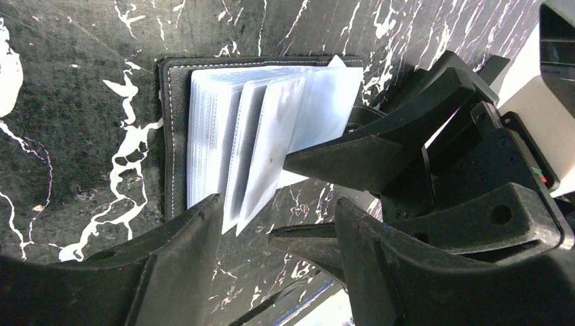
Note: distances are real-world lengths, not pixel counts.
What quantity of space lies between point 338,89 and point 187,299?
167 millimetres

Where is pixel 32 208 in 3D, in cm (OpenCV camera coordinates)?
(-10.8, 1.8, 12.5)

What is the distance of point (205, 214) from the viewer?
0.116m

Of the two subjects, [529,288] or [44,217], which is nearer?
[529,288]

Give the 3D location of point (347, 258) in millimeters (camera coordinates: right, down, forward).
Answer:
(27, 38, 119)

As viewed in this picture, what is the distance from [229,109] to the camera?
0.147 meters

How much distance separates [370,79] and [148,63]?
0.614ft

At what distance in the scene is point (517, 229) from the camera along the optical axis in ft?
0.333

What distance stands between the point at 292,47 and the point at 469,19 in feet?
0.886

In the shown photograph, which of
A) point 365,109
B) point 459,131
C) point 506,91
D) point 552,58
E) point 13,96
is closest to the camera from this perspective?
point 13,96

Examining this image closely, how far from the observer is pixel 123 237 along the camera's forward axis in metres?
0.166

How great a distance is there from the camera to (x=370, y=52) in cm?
23.1

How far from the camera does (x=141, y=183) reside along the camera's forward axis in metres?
0.155

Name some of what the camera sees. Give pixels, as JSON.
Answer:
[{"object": "clear sleeves", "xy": [271, 122]}]

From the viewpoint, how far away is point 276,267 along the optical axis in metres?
0.330

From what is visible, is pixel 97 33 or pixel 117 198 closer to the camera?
pixel 97 33

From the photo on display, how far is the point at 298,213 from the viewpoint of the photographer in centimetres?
29.4

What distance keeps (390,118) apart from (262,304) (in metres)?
0.292
